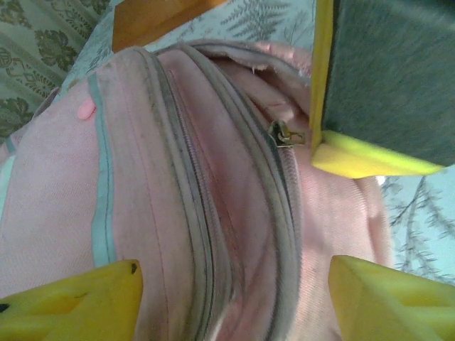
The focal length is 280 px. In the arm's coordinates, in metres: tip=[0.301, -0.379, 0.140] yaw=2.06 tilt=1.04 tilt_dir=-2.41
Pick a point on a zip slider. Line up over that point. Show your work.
Zip slider: at (285, 138)
Spot straight below the gripper: (301, 302)
Gap right in the image ≈ 0.022 m, ignoring height (the point only appears left of the landing spot because of the viewpoint)
Gap up in the image ≈ 0.050 m
Image right, in the arm's axes = (cos(yaw), sin(yaw)) = (cos(2.06), sin(2.06)) = (-0.470, 0.883)
Image up, in the arm's axes = (-sin(yaw), cos(yaw)) = (-0.883, -0.470)
Move = gap right × image right + gap up × image up = 0.022 × (-0.470, 0.883) + 0.050 × (-0.883, -0.470) = (-0.054, -0.004) m
Goal = tip + move = (0.301, -0.379) + (-0.054, -0.004) = (0.247, -0.383) m
Distance to move = √((-0.054)² + (-0.004)²) = 0.054 m
Lined up to begin with (within 0.02 m)? 0.054 ≥ 0.02, so no
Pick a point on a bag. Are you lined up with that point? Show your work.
Bag: at (240, 225)
Spot straight below the gripper: (301, 302)
Gap right in the image ≈ -0.003 m
Gap up in the image ≈ 0.022 m
Image right, in the arm's axes = (cos(yaw), sin(yaw)) = (cos(2.06), sin(2.06)) = (-0.470, 0.883)
Image up, in the arm's axes = (-sin(yaw), cos(yaw)) = (-0.883, -0.470)
Move = gap right × image right + gap up × image up = -0.003 × (-0.470, 0.883) + 0.022 × (-0.883, -0.470) = (-0.018, -0.013) m
Goal = tip + move = (0.301, -0.379) + (-0.018, -0.013) = (0.283, -0.392) m
Distance to move = √((-0.018)² + (-0.013)²) = 0.022 m
Lined up (within 0.02 m)? 0.022 ≥ 0.02, so no
